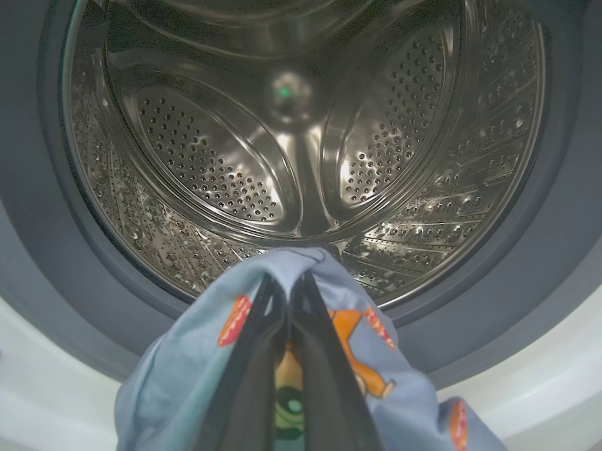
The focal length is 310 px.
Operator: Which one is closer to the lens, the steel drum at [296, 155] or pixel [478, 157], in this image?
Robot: Pixel [478, 157].
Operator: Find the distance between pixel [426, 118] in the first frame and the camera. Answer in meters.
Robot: Approx. 0.49m.
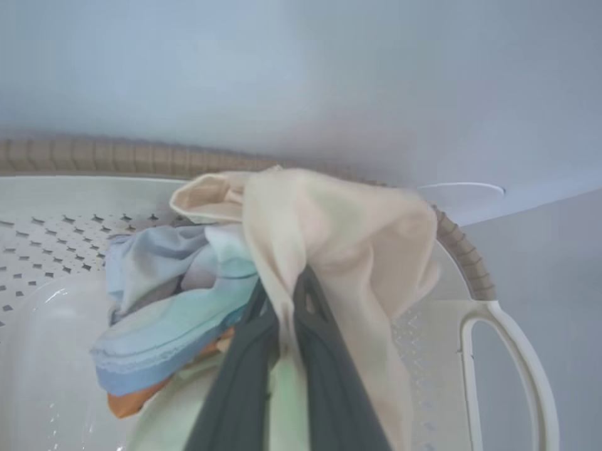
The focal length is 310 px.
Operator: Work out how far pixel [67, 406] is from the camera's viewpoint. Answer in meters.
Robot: Approx. 0.20m.
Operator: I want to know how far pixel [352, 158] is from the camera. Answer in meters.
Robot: Approx. 0.15m.
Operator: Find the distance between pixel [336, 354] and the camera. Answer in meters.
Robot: Approx. 0.07m.
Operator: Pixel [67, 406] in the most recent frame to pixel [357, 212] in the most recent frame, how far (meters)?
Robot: Approx. 0.24m.
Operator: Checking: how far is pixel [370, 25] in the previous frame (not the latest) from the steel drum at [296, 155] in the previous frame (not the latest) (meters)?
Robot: Approx. 0.20m.
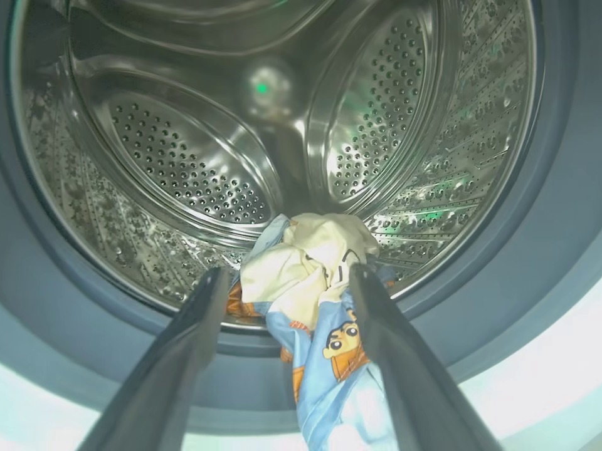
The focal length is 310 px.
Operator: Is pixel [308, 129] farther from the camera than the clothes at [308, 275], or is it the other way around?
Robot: Pixel [308, 129].
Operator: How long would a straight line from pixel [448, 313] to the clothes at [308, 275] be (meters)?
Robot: Approx. 0.11m.
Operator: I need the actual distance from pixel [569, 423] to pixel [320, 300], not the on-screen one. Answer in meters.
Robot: Approx. 0.22m.
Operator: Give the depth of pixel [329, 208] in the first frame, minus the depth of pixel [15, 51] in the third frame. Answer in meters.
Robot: 0.41m.
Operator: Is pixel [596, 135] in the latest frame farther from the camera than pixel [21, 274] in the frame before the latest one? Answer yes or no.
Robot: No.
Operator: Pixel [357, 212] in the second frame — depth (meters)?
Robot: Approx. 0.11m.
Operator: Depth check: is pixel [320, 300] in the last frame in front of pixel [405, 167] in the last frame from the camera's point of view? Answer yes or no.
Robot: Yes.
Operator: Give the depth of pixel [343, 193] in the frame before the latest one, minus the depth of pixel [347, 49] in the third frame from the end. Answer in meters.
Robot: -0.31m.
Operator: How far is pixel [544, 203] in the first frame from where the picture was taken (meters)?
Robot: Approx. 0.21m.
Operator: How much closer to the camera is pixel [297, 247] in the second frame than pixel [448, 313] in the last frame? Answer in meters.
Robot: 0.14m.
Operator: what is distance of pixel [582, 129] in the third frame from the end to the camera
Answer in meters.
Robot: Approx. 0.18m.
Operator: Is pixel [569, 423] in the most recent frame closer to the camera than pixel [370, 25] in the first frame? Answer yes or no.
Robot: Yes.
